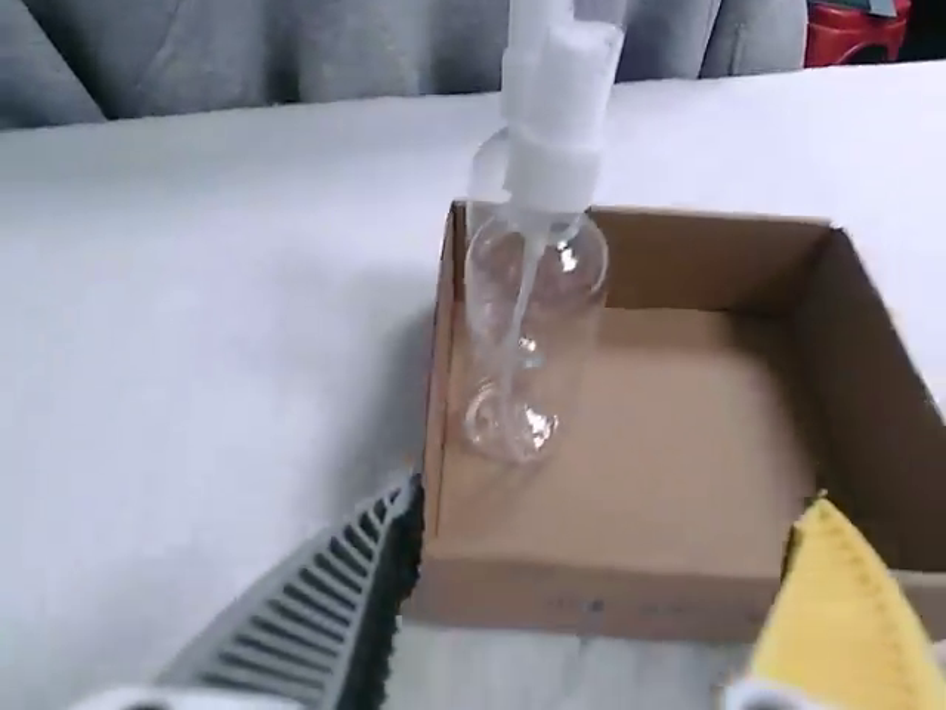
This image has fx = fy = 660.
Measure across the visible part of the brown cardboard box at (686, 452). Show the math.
Actual size ≈ 15.6 cm
Edges: (677, 637), (699, 215)
Size in pixels = √((699 - 677)² + (637 - 215)²) = 423 px
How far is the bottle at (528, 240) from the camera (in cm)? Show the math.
Actual size ≈ 4.2 cm
Edges: (473, 237), (607, 246)
Size in pixels = √((607 - 473)² + (246 - 237)²) = 134 px
Depth = focal length × actual size / size in pixels = 660 × 4.2 / 134 = 20.7 cm
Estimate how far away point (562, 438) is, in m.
0.255
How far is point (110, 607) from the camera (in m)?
0.207
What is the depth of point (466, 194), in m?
0.353
